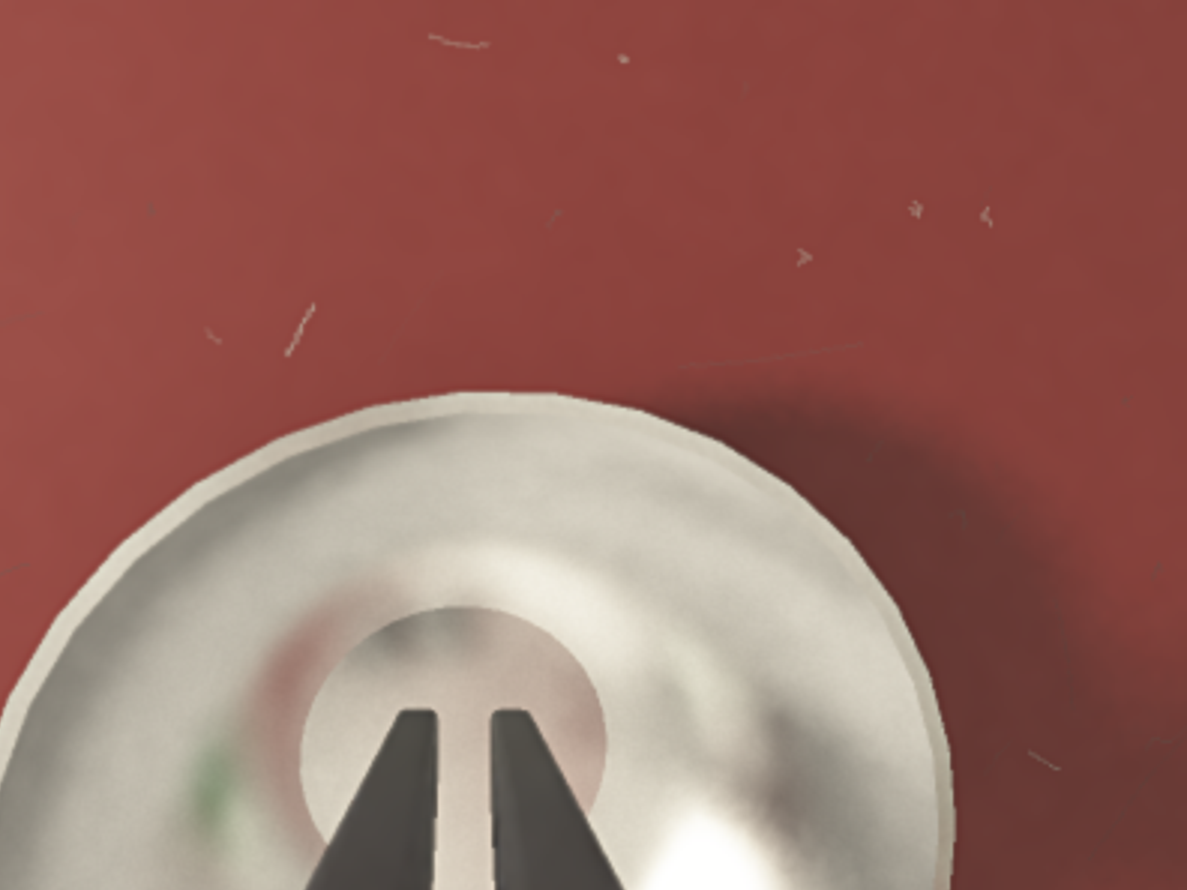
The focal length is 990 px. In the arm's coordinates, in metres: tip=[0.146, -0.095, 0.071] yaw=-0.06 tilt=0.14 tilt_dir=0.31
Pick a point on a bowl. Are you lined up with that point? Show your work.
Bowl: at (469, 603)
Where the gripper would land: (444, 682)
Gap right in the image ≈ 0.005 m
Gap up in the image ≈ 0.016 m
Image right, in the arm's axes = (cos(yaw), sin(yaw)) = (cos(-0.06), sin(-0.06)) = (0.998, -0.060)
Image up, in the arm's axes = (-sin(yaw), cos(yaw)) = (0.060, 0.998)
Move = gap right × image right + gap up × image up = 0.005 × (0.998, -0.060) + 0.016 × (0.060, 0.998) = (0.006, 0.016) m
Target = tip + move = (0.146, -0.095) + (0.006, 0.016) = (0.152, -0.079) m
Distance to move = √(0.006² + 0.016²) = 0.017 m
Lined up (within 0.02 m)? 0.017 < 0.02, so yes
